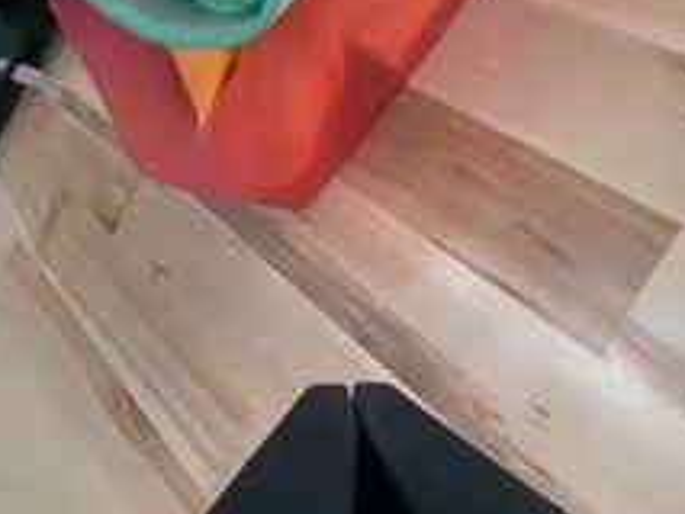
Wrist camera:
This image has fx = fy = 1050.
Query: depth from camera for the point at (271,65)
Roughly is fine. Say it as you would aloud.
Result: thirty-six centimetres
Query: The point at (271,65) from the point at (580,493), distance? Roughly is fine. Say it as you would aloud.
Result: seventeen centimetres
Query: Give me the direct distance from the point at (226,412) to the point at (458,43). Roughly is fine. Say it as you would aloud.
Result: seventeen centimetres
